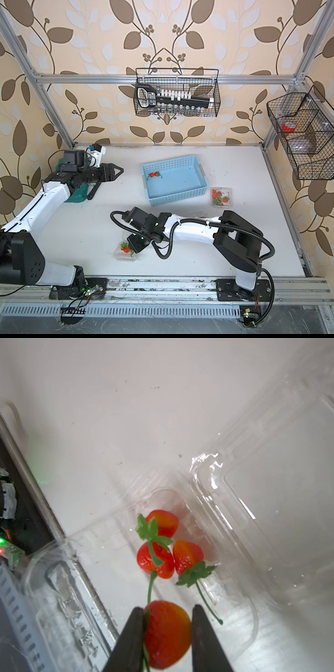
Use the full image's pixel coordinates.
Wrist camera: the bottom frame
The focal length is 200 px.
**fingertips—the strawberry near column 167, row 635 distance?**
1.4 centimeters

